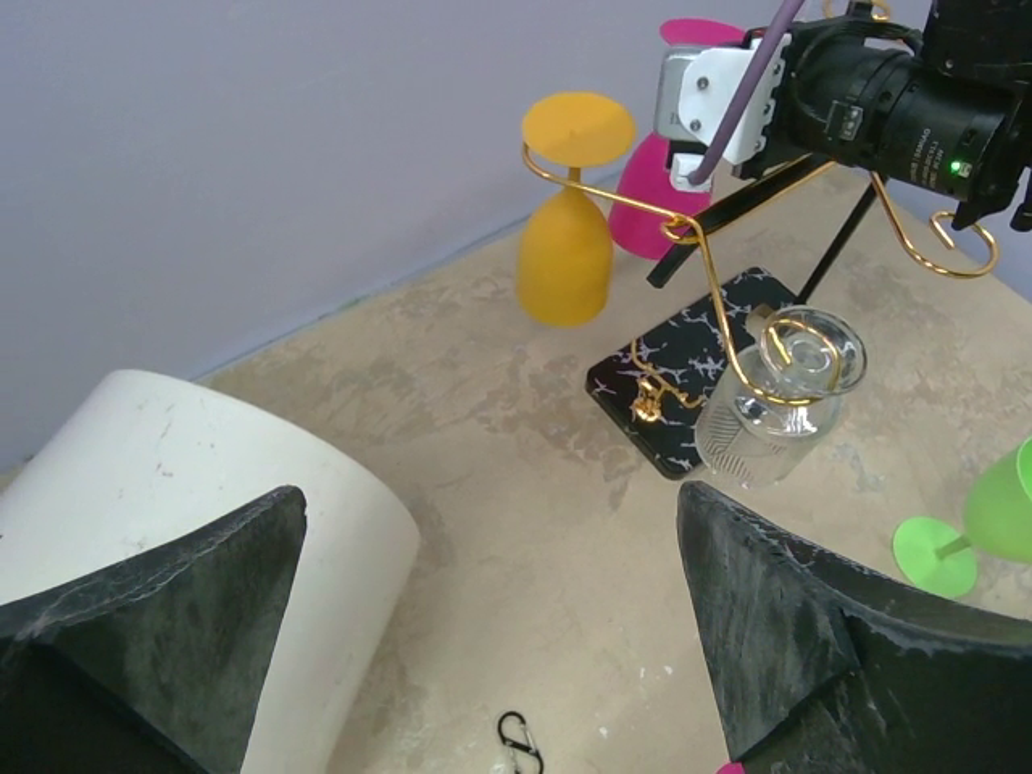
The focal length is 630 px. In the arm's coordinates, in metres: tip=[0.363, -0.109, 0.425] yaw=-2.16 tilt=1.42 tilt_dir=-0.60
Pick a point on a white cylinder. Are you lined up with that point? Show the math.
White cylinder: at (158, 455)
Going straight down, the gripper lands at: (496, 713)
Offset right in the picture: about -0.172 m
Offset up in the picture: about 0.088 m
Picture right, in the arm's axes = (cos(yaw), sin(yaw)) = (cos(-2.16), sin(-2.16)) = (-0.556, -0.831)
Picture up, in the arm's axes = (-sin(yaw), cos(yaw)) = (0.831, -0.556)
Move = offset right * picture right + offset up * picture up = -0.172 * (-0.556, -0.831) + 0.088 * (0.831, -0.556) = (0.169, 0.094) m
New position = tip + move = (0.363, -0.109) + (0.169, 0.094) = (0.532, -0.015) m
Length of the move = sqrt(0.169^2 + 0.094^2) = 0.193 m
Lined up (within 0.02 m)? 0.193 >= 0.02, so no
